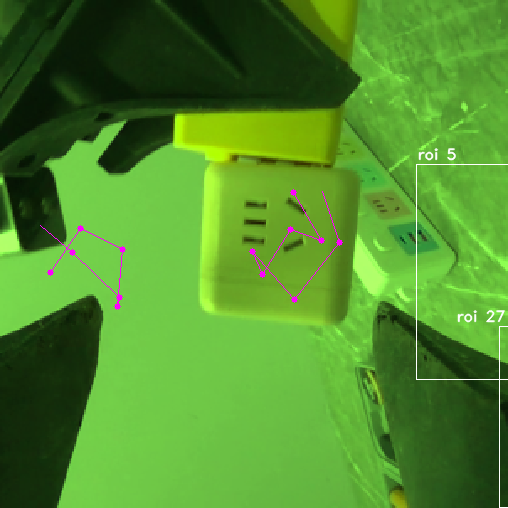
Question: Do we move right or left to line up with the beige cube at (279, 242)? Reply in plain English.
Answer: Right!

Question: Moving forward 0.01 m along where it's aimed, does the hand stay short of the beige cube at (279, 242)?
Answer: Yep

